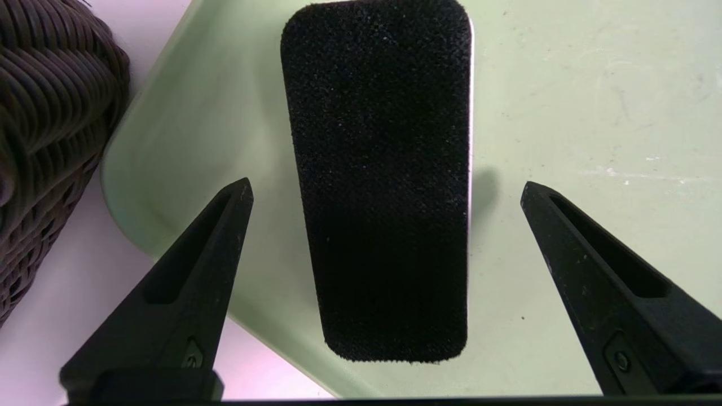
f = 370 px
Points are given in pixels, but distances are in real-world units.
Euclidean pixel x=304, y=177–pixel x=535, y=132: 8.7 cm
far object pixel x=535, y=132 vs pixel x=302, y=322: Pixel x=302, y=322
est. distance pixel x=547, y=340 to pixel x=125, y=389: 16.5 cm
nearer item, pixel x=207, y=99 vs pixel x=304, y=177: Pixel x=304, y=177
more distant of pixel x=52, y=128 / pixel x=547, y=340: Pixel x=547, y=340
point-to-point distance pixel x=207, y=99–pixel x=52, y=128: 5.9 cm
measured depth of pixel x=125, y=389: 5.7 cm
